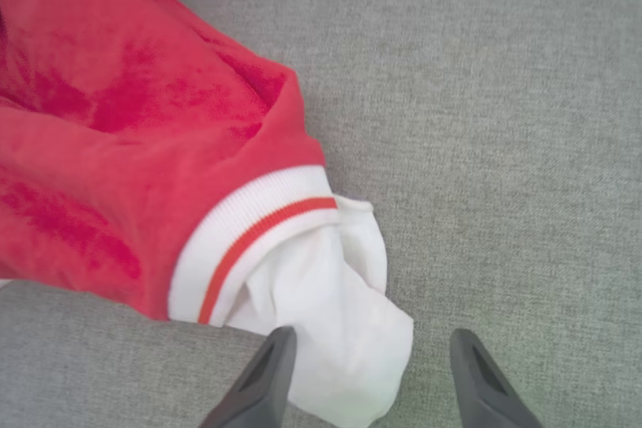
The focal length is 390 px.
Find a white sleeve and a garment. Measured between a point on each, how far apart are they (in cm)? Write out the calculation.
White sleeve: at (313, 290), depth ≈ 10.6 cm
Garment: at (95, 162), depth ≈ 10.8 cm
Gap in the image plane ≈ 7.1 cm
Depth gap = 10.8 − 10.6 = 0.2 cm
Distance = √(gap in the image plane² + depth gap²) = √(7.1² + 0.2²) = 7.1 cm
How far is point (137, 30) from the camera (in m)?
0.129
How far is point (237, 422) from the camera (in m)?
0.074
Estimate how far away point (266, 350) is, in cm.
9.4
